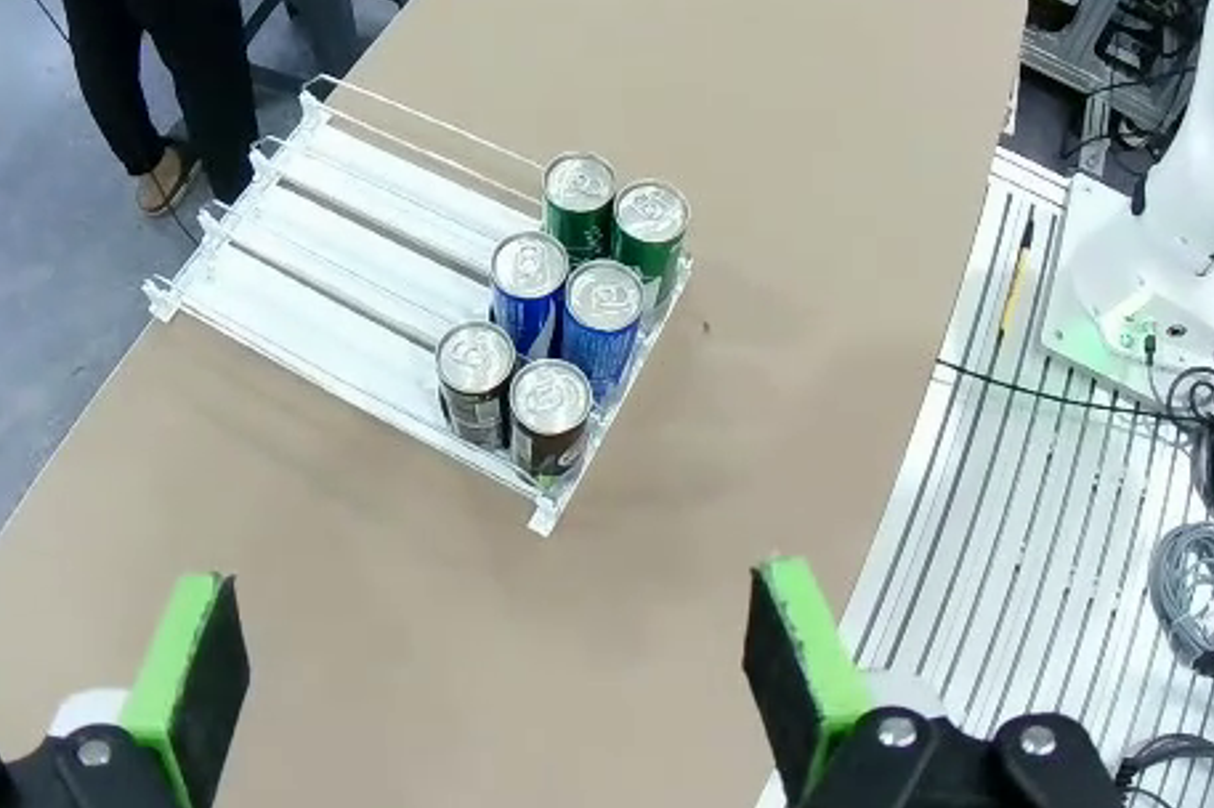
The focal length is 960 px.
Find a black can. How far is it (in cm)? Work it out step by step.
Position in the image: (474, 357)
Edges: (439, 385), (508, 385)
Apparent size = 508 - 439 = 69 px
Physical size ≈ 4.4 cm
Depth = focal length · physical size / apparent size = 960 · 4.4 / 69 = 61.2 cm
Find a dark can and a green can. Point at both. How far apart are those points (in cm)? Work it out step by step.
Dark can: pixel (532, 267), depth ≈ 62.4 cm
Green can: pixel (580, 179), depth ≈ 65.6 cm
Offset across the image ≈ 7.0 cm
Depth offset = 65.6 - 62.4 = 3.2 cm
Distance = √(offset across the image² + depth offset²) = √(7.0² + 3.2²) = 7.7 cm
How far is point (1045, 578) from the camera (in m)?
0.77
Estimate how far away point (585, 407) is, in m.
0.59
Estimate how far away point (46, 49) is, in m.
2.17
